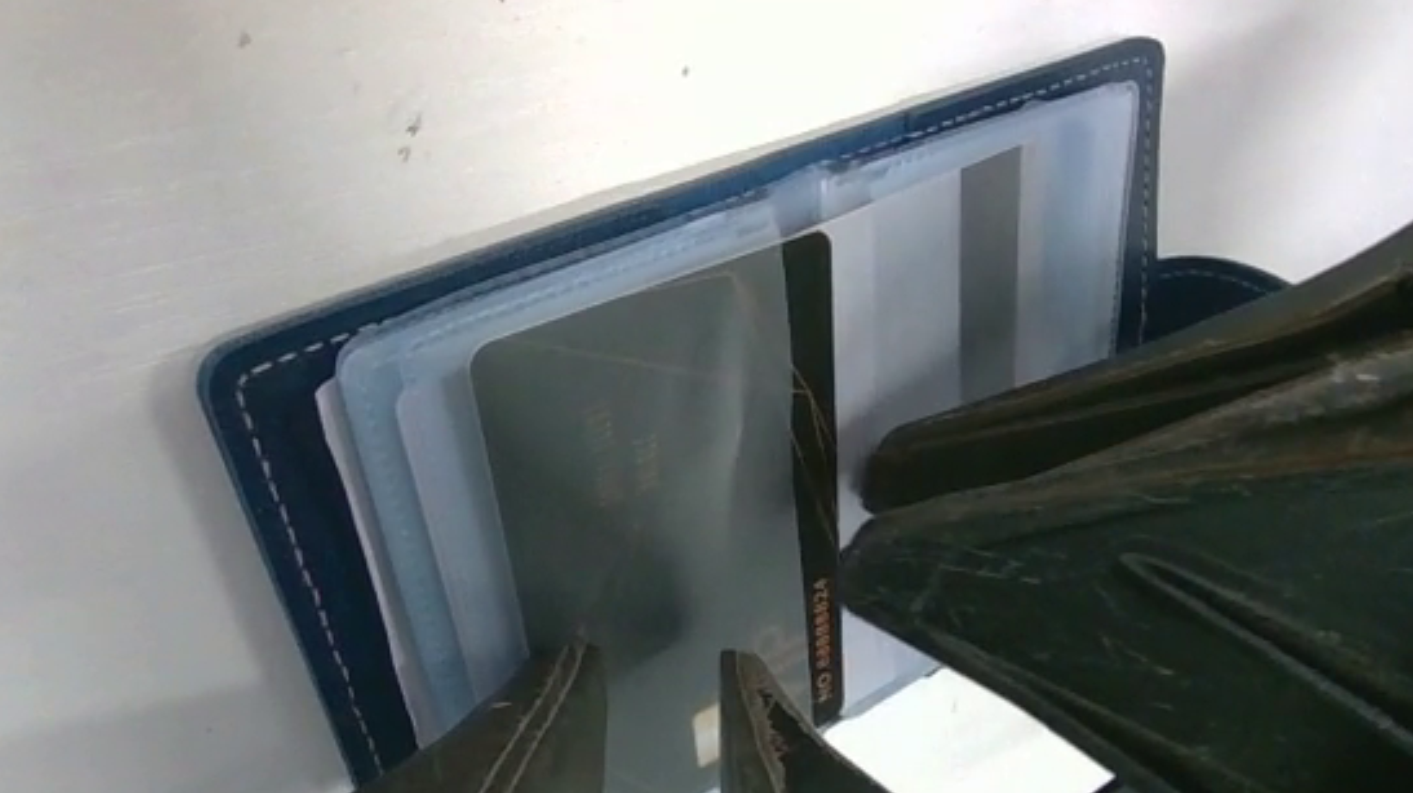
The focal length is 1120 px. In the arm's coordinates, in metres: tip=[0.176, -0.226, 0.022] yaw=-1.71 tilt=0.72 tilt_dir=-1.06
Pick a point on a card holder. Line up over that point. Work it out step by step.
Card holder: at (275, 411)
Where the gripper would land: (596, 617)
Error right in the picture ≈ -0.038 m
Error up in the picture ≈ 0.039 m
Picture right, in the arm's axes = (cos(yaw), sin(yaw)) = (cos(-1.71), sin(-1.71)) = (-0.139, -0.990)
Picture up, in the arm's axes = (-sin(yaw), cos(yaw)) = (0.990, -0.139)
Move = error right · picture right + error up · picture up = -0.038 · (-0.139, -0.990) + 0.039 · (0.990, -0.139) = (0.044, 0.032) m
Target = tip + move = (0.176, -0.226) + (0.044, 0.032) = (0.220, -0.194) m
Distance to move = √(0.044² + 0.032²) = 0.054 m
Lined up before moving (within 0.02 m)? 0.054 ≥ 0.02, so no
